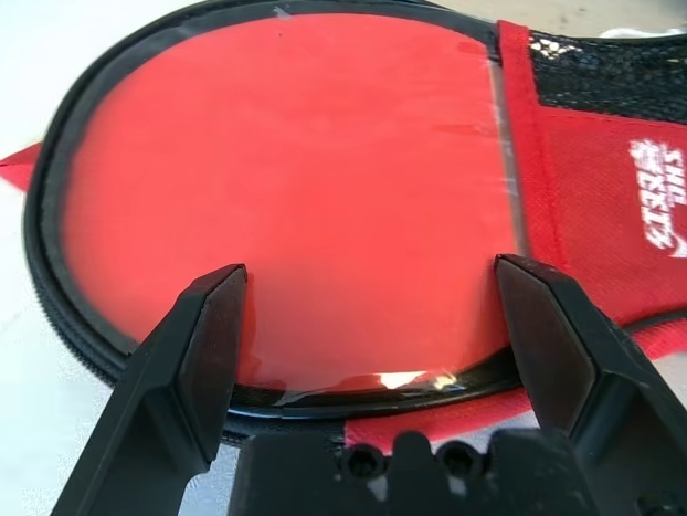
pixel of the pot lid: not in this picture
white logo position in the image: column 659, row 192
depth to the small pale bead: not found
